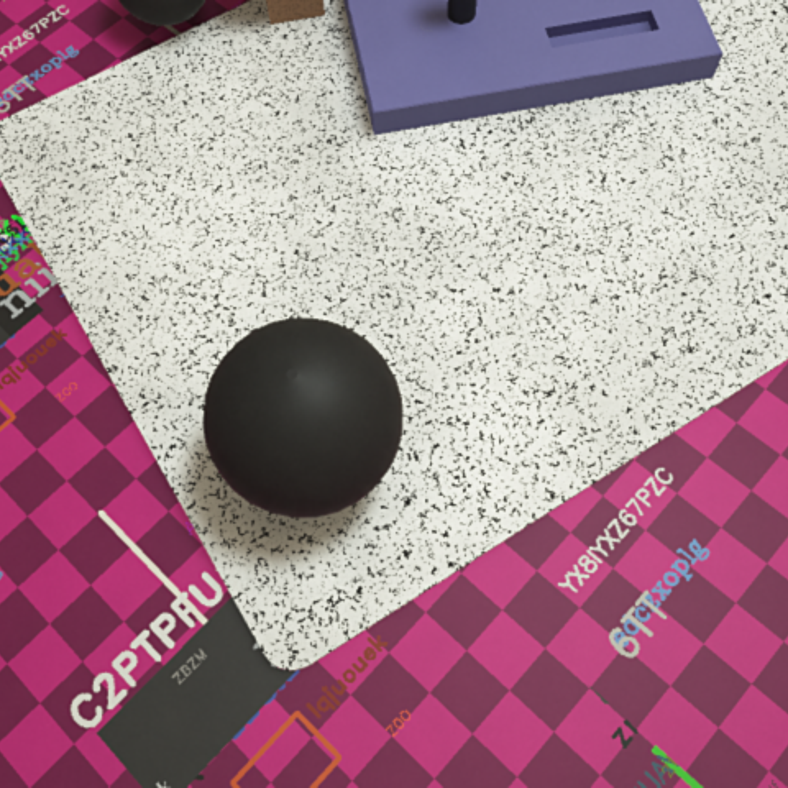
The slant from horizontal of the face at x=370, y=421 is 50°.
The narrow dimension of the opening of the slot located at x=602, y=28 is 0.4 inches.
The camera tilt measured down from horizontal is 66°.
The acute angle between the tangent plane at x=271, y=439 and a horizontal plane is 36°.
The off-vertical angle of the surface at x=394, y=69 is 90°.
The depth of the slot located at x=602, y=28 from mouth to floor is 0.2 inches.
